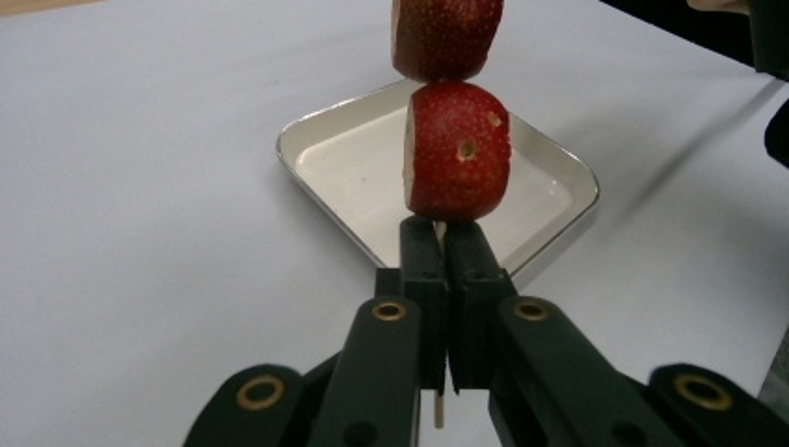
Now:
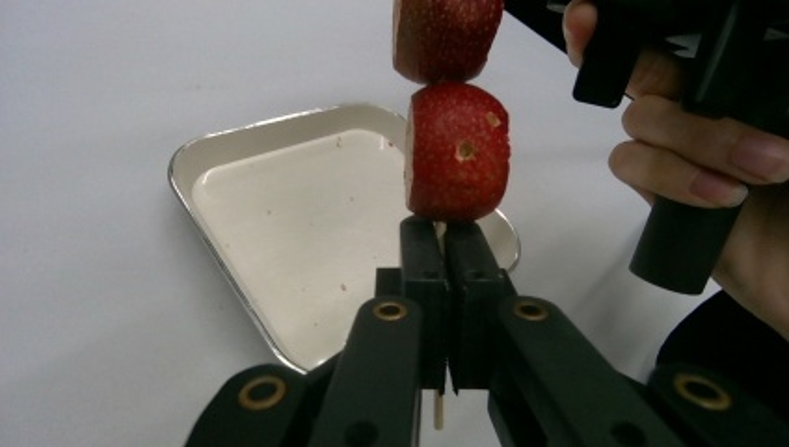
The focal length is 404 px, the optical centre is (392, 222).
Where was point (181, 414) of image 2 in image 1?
[330, 344]
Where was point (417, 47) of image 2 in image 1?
on the gripper
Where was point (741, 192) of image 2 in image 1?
out of view
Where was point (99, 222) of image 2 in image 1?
[228, 201]
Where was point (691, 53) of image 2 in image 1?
out of view
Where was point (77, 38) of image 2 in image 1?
[171, 55]
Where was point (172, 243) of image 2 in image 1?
[289, 212]
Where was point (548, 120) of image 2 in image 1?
[601, 69]
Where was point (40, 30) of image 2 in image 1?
[143, 54]
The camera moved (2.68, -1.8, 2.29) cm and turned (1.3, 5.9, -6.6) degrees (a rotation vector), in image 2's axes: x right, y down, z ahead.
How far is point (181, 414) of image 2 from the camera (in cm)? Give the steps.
In image 1: (330, 344)
Lens distortion: small
With the camera's turn undone = (330, 344) rotated by (-1.3, -5.9, 6.6) degrees = (271, 346)
Parallax in x = 271 - 181 = 90 px
Pixels from centre = 271 - 392 = -121 px
Depth = (focal length * move right - pixels from centre * move ahead) / parallax = (404 * 2.68 - (-121) * 2.29) / 90 = (1082.72 - (-277.09)) / 90 = 1359.81 / 90 = 15.1 cm
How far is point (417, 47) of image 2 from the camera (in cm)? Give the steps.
In image 1: it moves with the camera, so can't triangulate
Estimated depth ~ 9.5 cm
